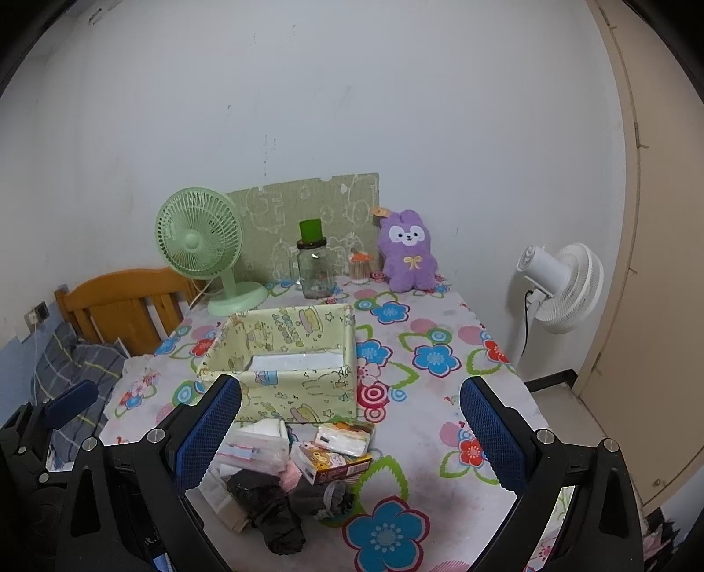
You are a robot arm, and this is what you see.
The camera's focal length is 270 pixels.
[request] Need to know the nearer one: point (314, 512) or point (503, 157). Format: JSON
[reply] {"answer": "point (314, 512)"}
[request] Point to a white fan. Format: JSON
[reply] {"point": [559, 286]}
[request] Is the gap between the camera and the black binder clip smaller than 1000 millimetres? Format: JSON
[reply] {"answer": null}
